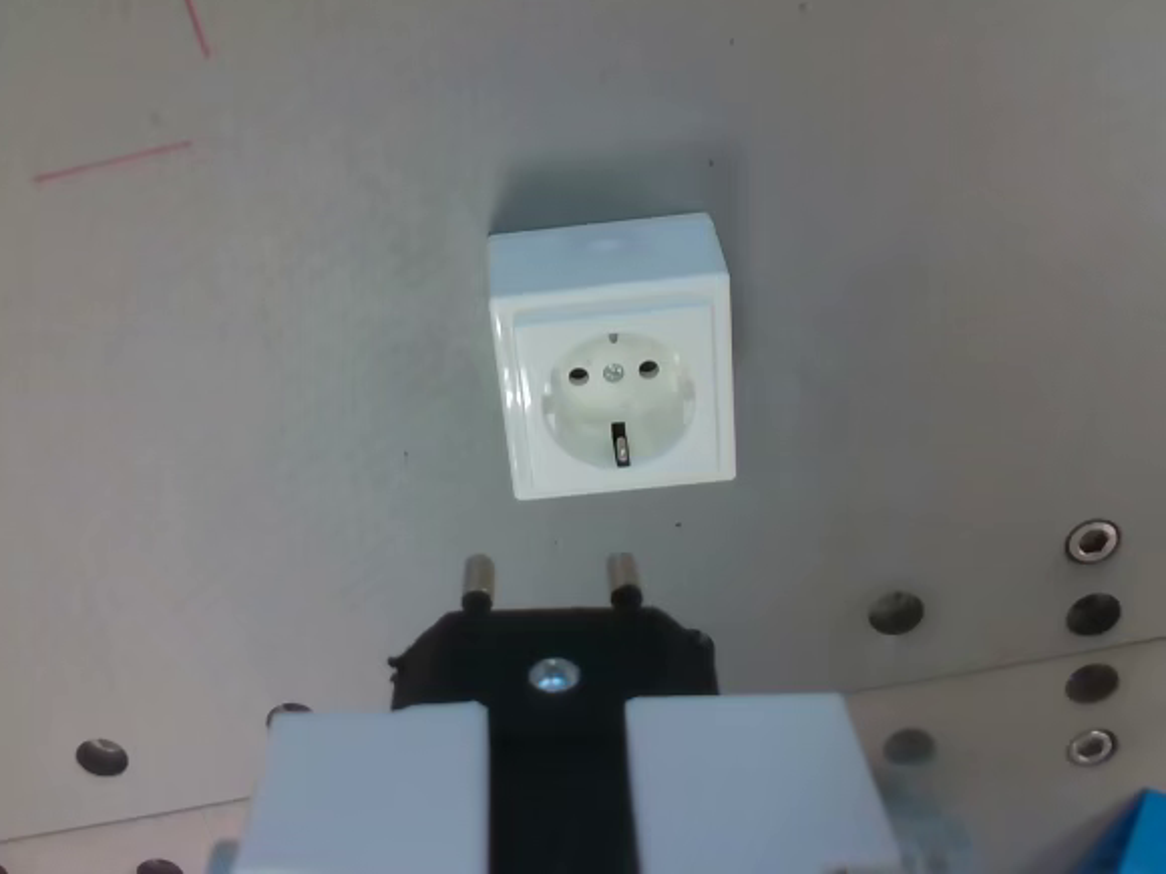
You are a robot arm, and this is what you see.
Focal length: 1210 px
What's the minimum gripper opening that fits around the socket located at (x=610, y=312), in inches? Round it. 2 in
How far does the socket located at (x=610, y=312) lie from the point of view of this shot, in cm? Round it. 30 cm
